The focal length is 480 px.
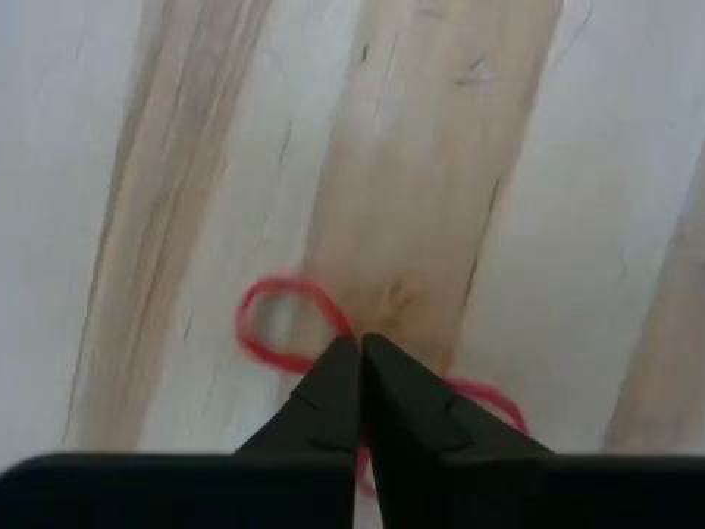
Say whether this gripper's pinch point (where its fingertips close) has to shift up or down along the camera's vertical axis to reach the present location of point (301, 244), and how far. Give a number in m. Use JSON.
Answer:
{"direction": "up", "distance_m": 0.025}

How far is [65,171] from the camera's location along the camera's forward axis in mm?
98

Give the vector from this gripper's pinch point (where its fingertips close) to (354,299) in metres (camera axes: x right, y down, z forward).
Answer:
(-0.002, -0.012, 0.002)

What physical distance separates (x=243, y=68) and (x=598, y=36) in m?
0.080

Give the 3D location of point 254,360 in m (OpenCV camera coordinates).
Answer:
(-0.023, 0.023, 0.111)

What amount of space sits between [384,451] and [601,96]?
0.307ft

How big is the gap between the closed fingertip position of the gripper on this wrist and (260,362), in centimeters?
2.4

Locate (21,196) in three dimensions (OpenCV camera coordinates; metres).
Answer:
(-0.072, -0.015, 0.097)

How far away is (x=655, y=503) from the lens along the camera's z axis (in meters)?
0.038

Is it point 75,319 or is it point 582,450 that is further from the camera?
point 582,450

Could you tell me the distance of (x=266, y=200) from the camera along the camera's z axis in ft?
0.346

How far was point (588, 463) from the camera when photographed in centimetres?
3.7

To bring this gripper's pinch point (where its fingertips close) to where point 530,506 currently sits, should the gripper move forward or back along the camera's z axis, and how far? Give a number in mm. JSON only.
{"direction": "back", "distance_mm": 70}

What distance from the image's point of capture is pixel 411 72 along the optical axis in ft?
0.349

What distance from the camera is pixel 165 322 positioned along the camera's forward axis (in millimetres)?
106

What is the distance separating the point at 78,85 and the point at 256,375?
0.244 ft

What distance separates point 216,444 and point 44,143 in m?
0.078

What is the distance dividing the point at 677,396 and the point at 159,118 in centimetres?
14.6

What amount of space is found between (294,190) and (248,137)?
1.5cm

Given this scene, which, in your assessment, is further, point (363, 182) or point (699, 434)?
point (699, 434)

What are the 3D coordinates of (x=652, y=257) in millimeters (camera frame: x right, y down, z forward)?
(74, -2, 122)

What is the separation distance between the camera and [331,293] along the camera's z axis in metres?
0.111

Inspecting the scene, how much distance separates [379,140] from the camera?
107 millimetres

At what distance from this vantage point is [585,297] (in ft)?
0.397

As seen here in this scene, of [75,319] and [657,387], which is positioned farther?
[657,387]
